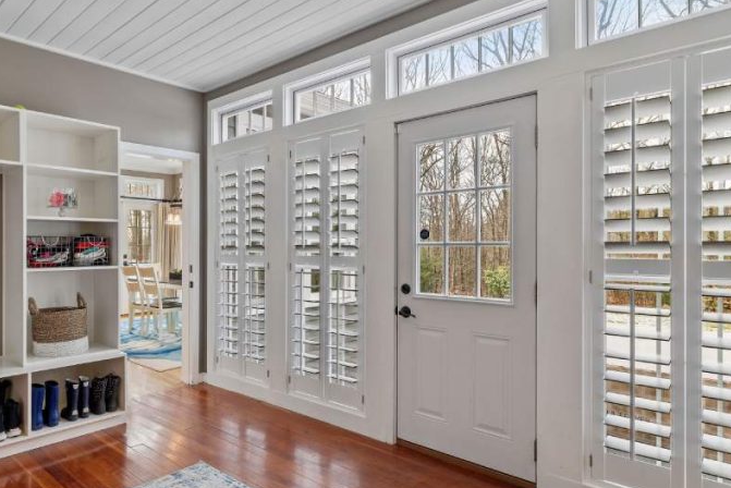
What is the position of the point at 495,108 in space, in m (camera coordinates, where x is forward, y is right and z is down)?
(2.97, 0.71, -0.77)

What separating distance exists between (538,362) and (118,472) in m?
2.46

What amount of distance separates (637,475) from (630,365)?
1.67 feet

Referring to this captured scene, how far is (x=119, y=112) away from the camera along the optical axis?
3909 mm

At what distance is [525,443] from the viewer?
112 inches

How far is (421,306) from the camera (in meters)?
3.25

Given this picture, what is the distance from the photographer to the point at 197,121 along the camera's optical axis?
4569 mm

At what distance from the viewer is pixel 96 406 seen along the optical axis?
3.32 m

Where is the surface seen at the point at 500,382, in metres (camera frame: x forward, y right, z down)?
(2.94, 0.74, 0.79)

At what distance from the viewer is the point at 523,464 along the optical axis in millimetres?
2846

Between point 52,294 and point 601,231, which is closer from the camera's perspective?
point 601,231

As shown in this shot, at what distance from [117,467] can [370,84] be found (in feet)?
9.75

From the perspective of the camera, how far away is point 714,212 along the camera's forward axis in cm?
235

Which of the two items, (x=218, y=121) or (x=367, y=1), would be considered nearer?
(x=367, y=1)

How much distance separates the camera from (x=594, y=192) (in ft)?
8.63

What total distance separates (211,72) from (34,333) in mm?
2539

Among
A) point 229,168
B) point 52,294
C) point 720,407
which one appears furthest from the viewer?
point 229,168

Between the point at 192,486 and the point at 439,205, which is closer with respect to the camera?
the point at 192,486

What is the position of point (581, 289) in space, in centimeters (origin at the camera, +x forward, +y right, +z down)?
(265, 104, 23)

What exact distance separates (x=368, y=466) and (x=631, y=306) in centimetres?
166

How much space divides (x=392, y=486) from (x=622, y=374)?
1294 millimetres

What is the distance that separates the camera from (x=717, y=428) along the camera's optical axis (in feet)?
7.73

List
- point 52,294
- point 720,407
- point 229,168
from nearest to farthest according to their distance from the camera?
1. point 720,407
2. point 52,294
3. point 229,168
